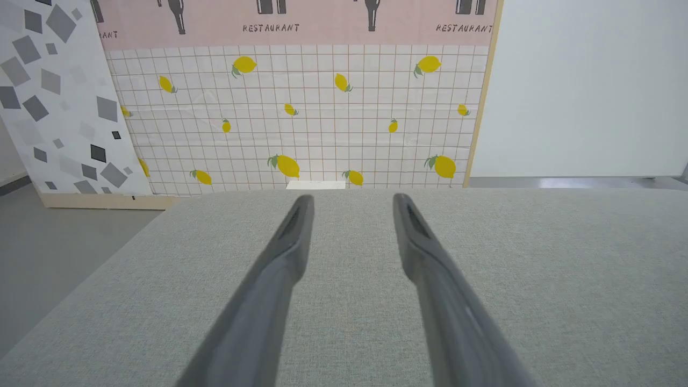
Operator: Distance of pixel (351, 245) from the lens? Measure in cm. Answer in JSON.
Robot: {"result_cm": 33}
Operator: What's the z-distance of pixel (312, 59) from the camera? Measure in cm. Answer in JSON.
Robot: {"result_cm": 83}
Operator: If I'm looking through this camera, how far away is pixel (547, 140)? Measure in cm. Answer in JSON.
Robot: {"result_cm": 111}
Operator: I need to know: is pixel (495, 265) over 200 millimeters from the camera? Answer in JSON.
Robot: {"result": true}
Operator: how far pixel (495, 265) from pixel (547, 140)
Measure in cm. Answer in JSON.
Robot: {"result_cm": 113}
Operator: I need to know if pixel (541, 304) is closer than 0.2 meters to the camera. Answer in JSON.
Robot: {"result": false}
